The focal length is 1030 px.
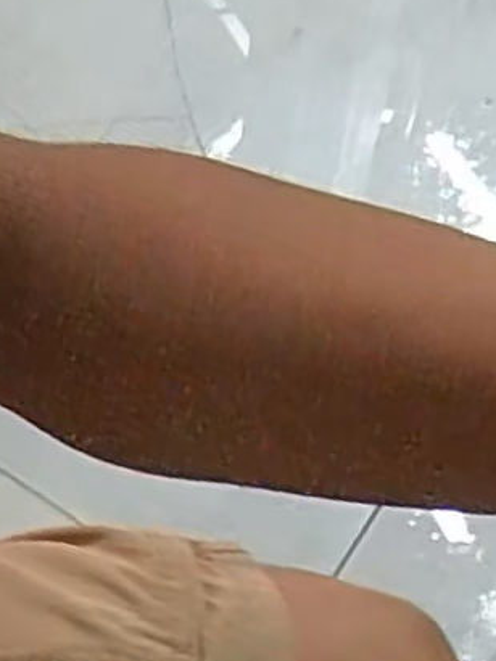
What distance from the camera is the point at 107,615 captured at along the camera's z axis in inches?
14.66

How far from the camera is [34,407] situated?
25.7 centimetres

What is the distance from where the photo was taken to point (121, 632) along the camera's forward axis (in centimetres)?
36.7

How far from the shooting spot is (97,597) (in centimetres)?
38.1

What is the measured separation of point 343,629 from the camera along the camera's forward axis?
0.404m

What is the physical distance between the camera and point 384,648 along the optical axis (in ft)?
1.336

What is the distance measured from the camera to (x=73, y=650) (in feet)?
1.177

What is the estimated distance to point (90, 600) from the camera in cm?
37.9
